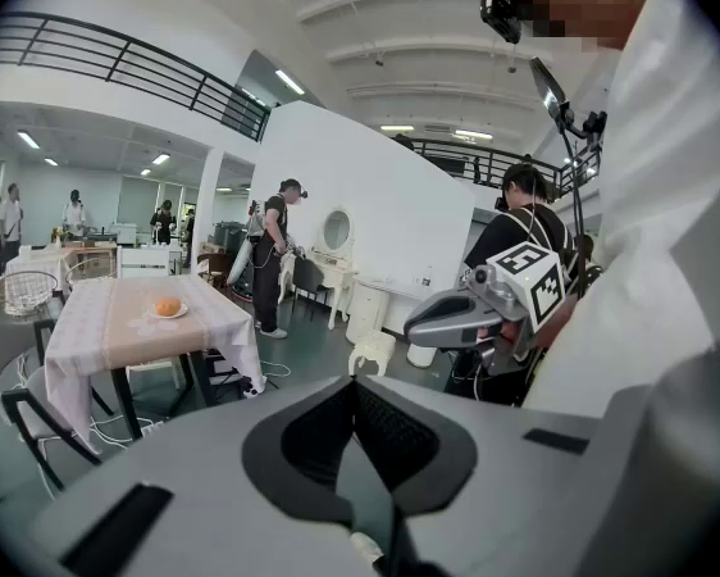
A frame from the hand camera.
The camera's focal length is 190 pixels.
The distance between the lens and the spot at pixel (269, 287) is 1.76 m.
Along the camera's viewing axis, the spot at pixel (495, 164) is 3.09 m out.
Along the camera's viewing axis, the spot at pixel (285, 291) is 2.93 m out.
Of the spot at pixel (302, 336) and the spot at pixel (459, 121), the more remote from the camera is the spot at pixel (459, 121).
